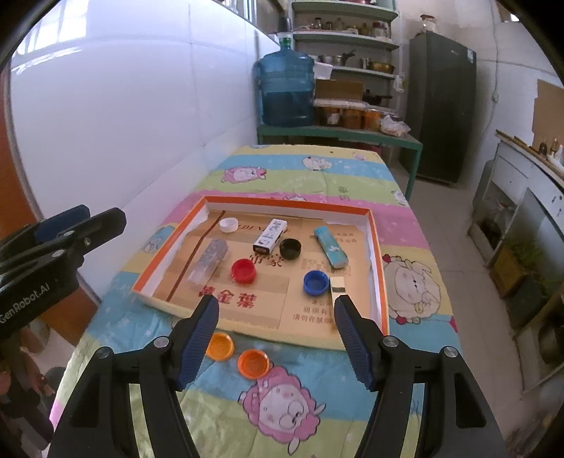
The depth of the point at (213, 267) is 282 millimetres.
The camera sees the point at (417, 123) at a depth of 1419 millimetres.
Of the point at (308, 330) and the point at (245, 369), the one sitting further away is the point at (308, 330).
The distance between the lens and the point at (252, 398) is 166 millimetres.
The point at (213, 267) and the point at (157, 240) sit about 151 millimetres from each other.
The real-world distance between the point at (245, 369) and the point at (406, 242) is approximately 308 millimetres.
